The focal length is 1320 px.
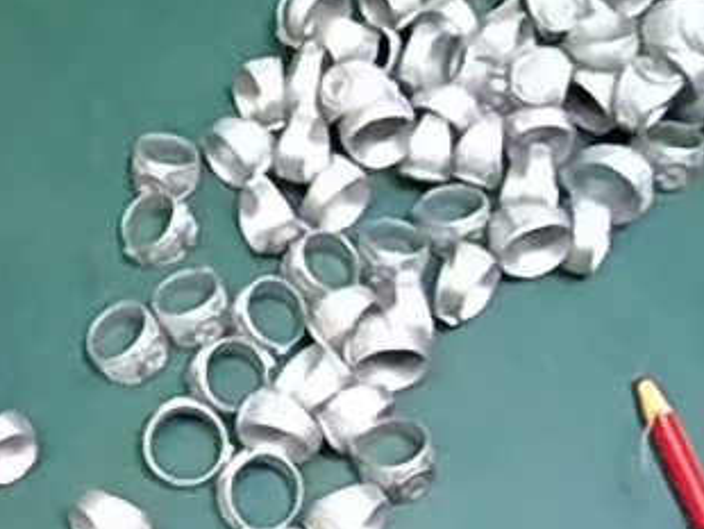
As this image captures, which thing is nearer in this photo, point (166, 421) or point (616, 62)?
point (166, 421)

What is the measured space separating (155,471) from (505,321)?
0.412ft

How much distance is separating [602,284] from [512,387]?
51 millimetres

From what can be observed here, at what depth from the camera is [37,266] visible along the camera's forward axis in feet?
1.483

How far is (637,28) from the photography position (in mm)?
464

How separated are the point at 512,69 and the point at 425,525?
16.2cm

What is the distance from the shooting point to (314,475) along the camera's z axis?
16.53 inches

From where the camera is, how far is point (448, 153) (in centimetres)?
45.8

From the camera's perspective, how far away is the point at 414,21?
1.594ft

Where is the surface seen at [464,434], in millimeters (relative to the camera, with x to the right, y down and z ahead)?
(35, 54, 425)

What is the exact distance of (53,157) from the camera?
0.474 meters

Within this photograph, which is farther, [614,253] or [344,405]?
[614,253]

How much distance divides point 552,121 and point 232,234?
0.119 metres

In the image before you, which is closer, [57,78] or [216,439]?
[216,439]

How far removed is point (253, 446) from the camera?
1.367ft

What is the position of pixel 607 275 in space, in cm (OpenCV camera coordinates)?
(8.6, 0.4, 45.6)

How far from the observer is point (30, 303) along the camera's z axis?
1.460 ft

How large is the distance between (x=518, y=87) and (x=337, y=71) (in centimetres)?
6.4

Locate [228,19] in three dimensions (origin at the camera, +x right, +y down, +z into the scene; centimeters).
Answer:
(-4.7, -9.3, 49.5)

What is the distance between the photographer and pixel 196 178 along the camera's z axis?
0.459 m

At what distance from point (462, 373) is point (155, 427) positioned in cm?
10.1
